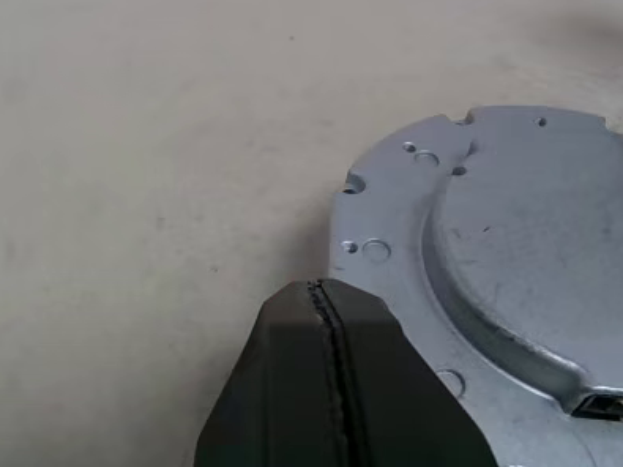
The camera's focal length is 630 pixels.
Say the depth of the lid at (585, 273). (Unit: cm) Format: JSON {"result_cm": 11.4}
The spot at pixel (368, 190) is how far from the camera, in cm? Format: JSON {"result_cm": 13.1}
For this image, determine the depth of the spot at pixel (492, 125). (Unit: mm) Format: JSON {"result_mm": 141}
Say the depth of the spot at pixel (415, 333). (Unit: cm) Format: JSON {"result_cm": 10.9}
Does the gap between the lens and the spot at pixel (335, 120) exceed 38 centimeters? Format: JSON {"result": false}
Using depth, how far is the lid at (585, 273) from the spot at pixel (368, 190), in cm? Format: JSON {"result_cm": 4.3}
